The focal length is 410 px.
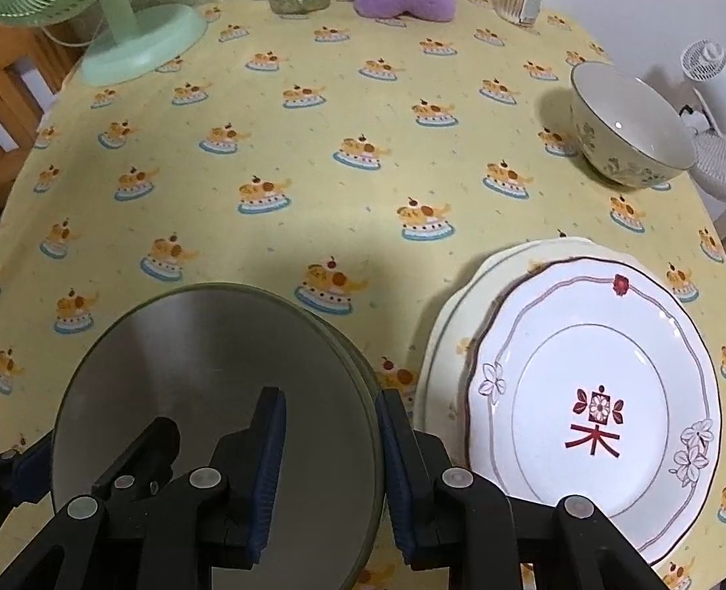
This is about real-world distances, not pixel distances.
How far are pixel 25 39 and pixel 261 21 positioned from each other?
37.9 cm

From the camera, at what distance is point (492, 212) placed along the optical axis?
11.00 inches

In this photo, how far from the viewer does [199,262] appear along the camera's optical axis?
10.08 inches

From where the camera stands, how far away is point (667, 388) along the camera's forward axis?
0.20 meters

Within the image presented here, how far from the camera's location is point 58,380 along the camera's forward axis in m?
0.22

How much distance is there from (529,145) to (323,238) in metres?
0.20

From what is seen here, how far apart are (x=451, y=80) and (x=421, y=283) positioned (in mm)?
224

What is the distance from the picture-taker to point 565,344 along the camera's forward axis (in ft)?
0.69

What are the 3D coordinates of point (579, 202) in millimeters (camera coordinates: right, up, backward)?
(176, 74, -289)

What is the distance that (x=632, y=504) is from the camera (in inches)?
6.71

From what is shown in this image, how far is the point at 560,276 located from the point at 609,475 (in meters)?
0.12

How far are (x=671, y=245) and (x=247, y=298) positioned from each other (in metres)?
0.35

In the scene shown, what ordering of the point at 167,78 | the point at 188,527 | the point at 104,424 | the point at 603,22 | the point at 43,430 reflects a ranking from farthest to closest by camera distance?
the point at 603,22, the point at 167,78, the point at 43,430, the point at 104,424, the point at 188,527

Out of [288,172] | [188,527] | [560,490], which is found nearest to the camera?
[188,527]

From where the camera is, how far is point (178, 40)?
362mm

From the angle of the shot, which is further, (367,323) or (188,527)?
(367,323)

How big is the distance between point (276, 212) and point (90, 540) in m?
0.24

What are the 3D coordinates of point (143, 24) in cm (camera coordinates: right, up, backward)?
(-26.6, 34.5, -37.0)

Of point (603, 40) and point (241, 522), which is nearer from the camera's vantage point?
point (241, 522)

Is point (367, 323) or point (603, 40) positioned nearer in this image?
point (367, 323)

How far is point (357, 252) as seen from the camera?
0.859 feet

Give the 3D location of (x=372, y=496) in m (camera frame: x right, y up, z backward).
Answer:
(0.003, -0.052, -0.097)

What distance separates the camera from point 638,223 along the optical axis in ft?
0.94
